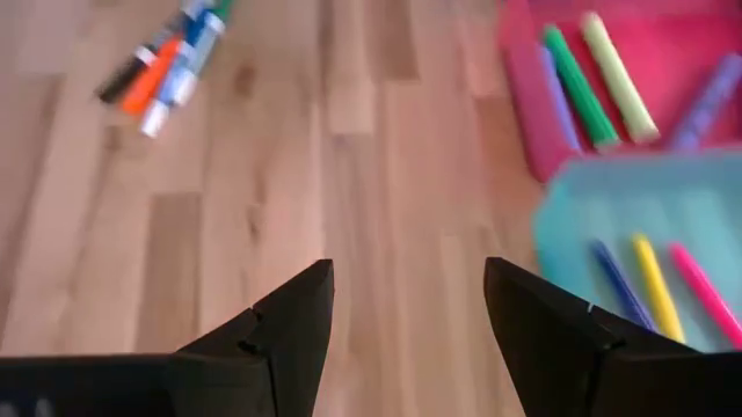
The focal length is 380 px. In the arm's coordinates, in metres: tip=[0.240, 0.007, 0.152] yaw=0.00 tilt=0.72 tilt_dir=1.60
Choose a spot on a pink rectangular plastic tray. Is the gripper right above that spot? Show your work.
Pink rectangular plastic tray: pixel (674, 36)
Where the gripper would land: (400, 317)
Error right in the picture ≈ 0.257 m
Error up in the picture ≈ 0.250 m
Picture right, in the arm's axes = (cos(yaw), sin(yaw)) = (cos(0.00), sin(0.00)) = (1.000, 0.000)
Picture up, in the arm's axes = (-sin(yaw), cos(yaw)) = (0.000, 1.000)
Move = error right · picture right + error up · picture up = 0.257 · (1.000, 0.000) + 0.250 · (0.000, 1.000) = (0.257, 0.250) m
New position = tip + move = (0.240, 0.007) + (0.257, 0.250) = (0.497, 0.257) m
Length of the move = √(0.257² + 0.250²) = 0.359 m
Lined up (within 0.02 m)? 0.359 ≥ 0.02, so no
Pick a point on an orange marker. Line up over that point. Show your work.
Orange marker: pixel (140, 94)
Where the gripper would land: (400, 317)
Error right in the picture ≈ -0.211 m
Error up in the picture ≈ 0.174 m
Picture right, in the arm's axes = (cos(yaw), sin(yaw)) = (cos(0.00), sin(0.00)) = (1.000, 0.000)
Picture up, in the arm's axes = (-sin(yaw), cos(yaw)) = (0.000, 1.000)
Move = error right · picture right + error up · picture up = -0.211 · (1.000, 0.000) + 0.174 · (0.000, 1.000) = (-0.211, 0.174) m
New position = tip + move = (0.240, 0.007) + (-0.211, 0.174) = (0.029, 0.181) m
Length of the move = √((-0.211)² + 0.174²) = 0.273 m
Lined up before moving (within 0.02 m)? 0.273 ≥ 0.02, so no
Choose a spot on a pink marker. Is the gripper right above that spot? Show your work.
Pink marker: pixel (691, 271)
Where the gripper would land: (400, 317)
Error right in the picture ≈ 0.212 m
Error up in the picture ≈ 0.032 m
Picture right, in the arm's axes = (cos(yaw), sin(yaw)) = (cos(0.00), sin(0.00)) = (1.000, 0.000)
Picture up, in the arm's axes = (-sin(yaw), cos(yaw)) = (0.000, 1.000)
Move = error right · picture right + error up · picture up = 0.212 · (1.000, 0.000) + 0.032 · (0.000, 1.000) = (0.212, 0.032) m
New position = tip + move = (0.240, 0.007) + (0.212, 0.032) = (0.452, 0.039) m
Length of the move = √(0.212² + 0.032²) = 0.214 m
Lined up (within 0.02 m)? 0.214 ≥ 0.02, so no
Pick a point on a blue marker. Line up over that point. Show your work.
Blue marker: pixel (155, 116)
Where the gripper would land: (400, 317)
Error right in the picture ≈ -0.197 m
Error up in the picture ≈ 0.155 m
Picture right, in the arm's axes = (cos(yaw), sin(yaw)) = (cos(0.00), sin(0.00)) = (1.000, 0.000)
Picture up, in the arm's axes = (-sin(yaw), cos(yaw)) = (0.000, 1.000)
Move = error right · picture right + error up · picture up = -0.197 · (1.000, 0.000) + 0.155 · (0.000, 1.000) = (-0.197, 0.155) m
New position = tip + move = (0.240, 0.007) + (-0.197, 0.155) = (0.043, 0.162) m
Length of the move = √((-0.197)² + 0.155²) = 0.251 m
Lined up before moving (within 0.02 m)? 0.251 ≥ 0.02, so no
